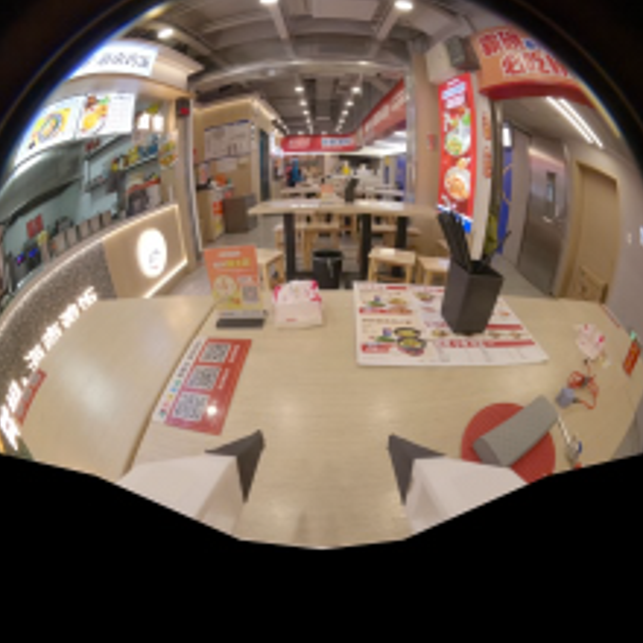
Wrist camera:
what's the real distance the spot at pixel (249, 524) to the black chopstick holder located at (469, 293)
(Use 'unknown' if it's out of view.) About 46.8 centimetres.
